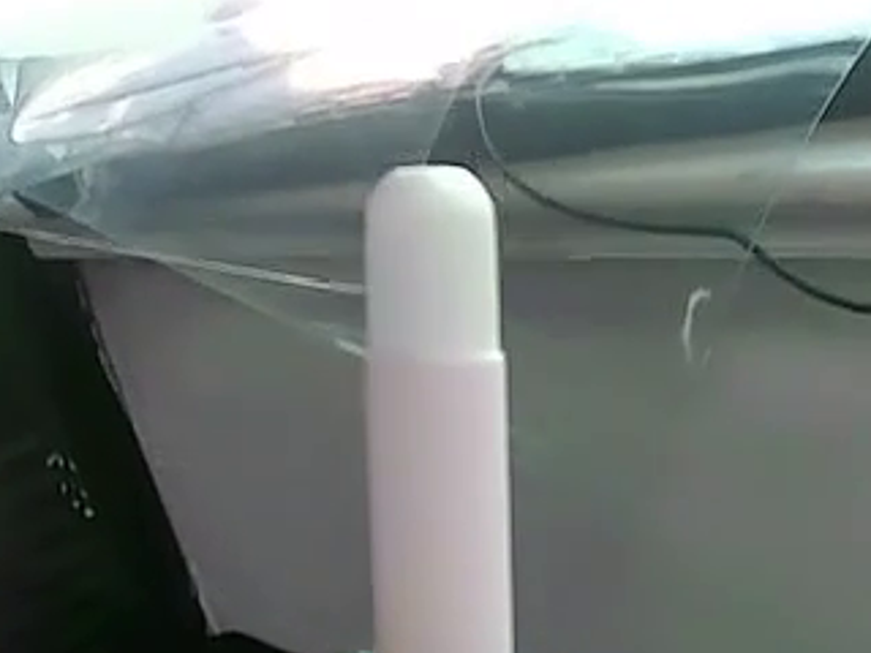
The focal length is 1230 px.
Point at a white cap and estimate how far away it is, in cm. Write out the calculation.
Location: (428, 213)
Opposite edges: (428, 166), (434, 357)
Span in the image = √((434 − 428)² + (357 − 166)²) = 191 px
Actual span ≈ 1.9 cm
Distance from the camera = focal length × actual span / span in the image = 1230 × 1.9 / 191 = 12.2 cm
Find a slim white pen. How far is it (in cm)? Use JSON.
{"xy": [434, 349], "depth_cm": 12.1}
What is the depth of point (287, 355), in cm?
57.9
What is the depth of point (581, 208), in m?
0.38
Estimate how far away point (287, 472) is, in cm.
63.5
